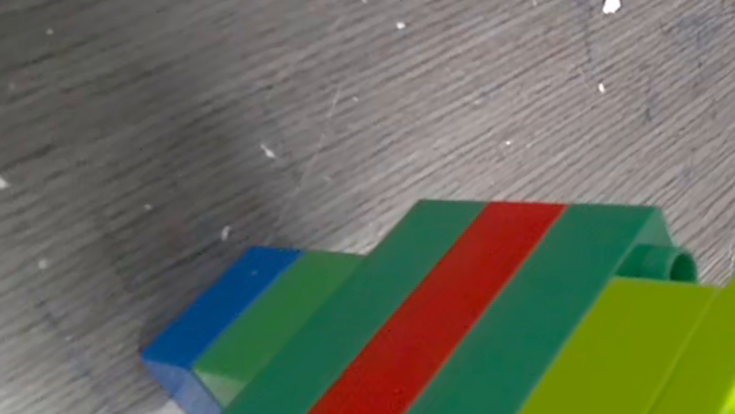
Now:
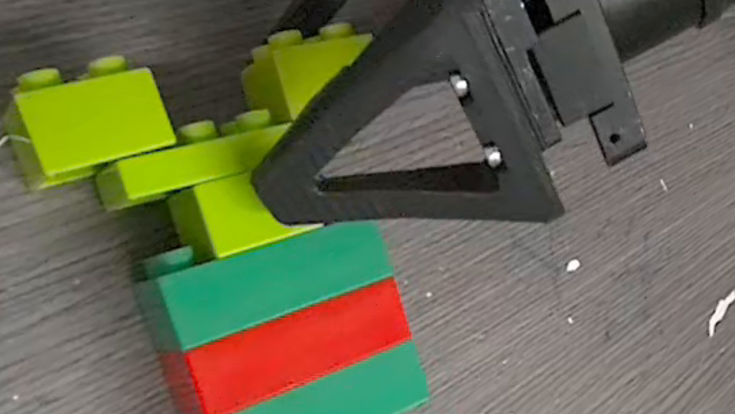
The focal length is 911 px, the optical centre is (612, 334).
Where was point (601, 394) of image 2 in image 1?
[632, 197]
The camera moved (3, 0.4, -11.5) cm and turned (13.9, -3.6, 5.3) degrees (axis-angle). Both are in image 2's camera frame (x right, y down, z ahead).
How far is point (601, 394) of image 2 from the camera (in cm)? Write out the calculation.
Match in image 1: (632, 197)
Lens distortion: small, but non-square pixels can throw off triangulation
Estimated depth: about 40.8 cm
